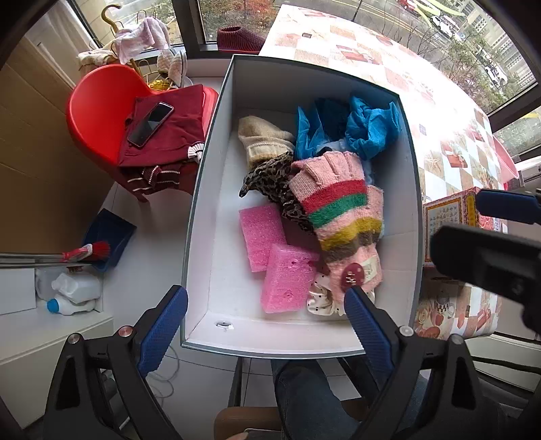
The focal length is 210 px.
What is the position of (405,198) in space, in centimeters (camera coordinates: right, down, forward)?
(14.9, -3.5, 18.3)

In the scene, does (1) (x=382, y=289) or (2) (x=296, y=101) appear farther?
(2) (x=296, y=101)

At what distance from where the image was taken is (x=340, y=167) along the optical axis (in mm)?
181

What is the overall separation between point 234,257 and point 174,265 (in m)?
0.64

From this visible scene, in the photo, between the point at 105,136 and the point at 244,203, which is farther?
the point at 105,136

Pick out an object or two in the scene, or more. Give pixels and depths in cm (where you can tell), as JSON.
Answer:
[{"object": "leopard-print scrunchie", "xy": [270, 176], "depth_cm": 18.9}, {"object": "phone", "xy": [150, 123], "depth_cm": 49.8}, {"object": "pink striped knit glove", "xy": [338, 210], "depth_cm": 17.8}, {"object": "red chair", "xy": [98, 112]}, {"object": "white dotted scrunchie", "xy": [321, 301], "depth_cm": 21.5}]

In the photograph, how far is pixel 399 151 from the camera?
0.19m

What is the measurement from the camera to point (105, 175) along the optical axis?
2.322ft

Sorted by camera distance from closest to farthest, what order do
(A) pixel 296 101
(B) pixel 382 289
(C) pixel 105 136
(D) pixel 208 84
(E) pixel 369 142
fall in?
(E) pixel 369 142
(B) pixel 382 289
(A) pixel 296 101
(C) pixel 105 136
(D) pixel 208 84

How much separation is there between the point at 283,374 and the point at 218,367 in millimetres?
482

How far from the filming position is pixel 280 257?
0.19 metres

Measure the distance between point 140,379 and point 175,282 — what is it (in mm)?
806

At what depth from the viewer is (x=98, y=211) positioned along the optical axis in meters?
0.75

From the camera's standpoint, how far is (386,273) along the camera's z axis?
0.20 m

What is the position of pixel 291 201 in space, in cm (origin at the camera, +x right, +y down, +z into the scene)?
(2.4, -2.7, 18.8)

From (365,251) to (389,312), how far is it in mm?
75

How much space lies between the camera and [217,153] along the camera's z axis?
193 mm

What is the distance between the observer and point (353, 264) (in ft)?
0.59
